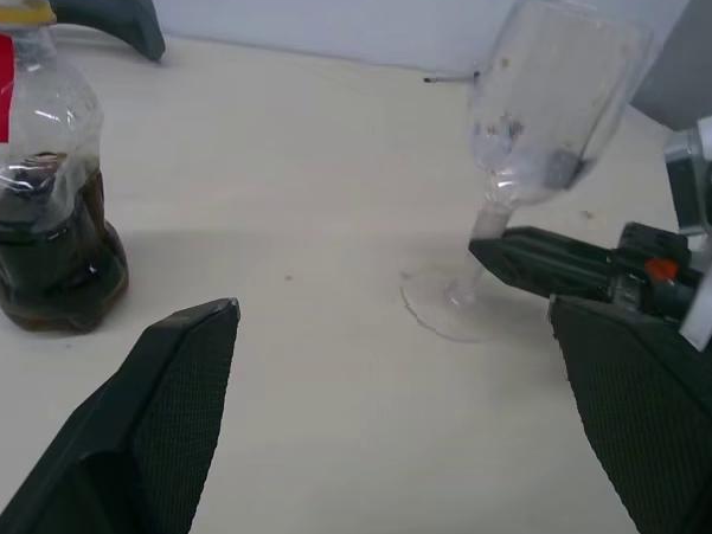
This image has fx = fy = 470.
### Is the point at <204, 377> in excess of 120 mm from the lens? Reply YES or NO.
NO

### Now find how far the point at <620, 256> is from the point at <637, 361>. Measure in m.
0.179 m

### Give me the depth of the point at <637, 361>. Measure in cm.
7.3 cm

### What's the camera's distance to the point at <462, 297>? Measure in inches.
12.4 in

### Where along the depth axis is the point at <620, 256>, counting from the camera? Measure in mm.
228 mm

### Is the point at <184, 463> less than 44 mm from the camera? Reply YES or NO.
NO

